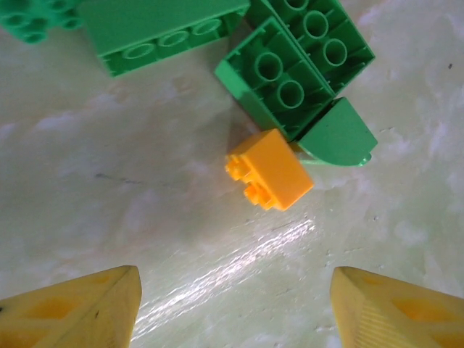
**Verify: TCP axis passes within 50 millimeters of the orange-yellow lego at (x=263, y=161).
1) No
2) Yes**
2)

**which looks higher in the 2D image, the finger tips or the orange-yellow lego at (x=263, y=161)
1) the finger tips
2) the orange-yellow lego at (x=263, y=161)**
2)

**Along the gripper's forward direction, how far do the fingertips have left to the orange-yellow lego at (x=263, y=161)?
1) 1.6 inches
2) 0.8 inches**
1)

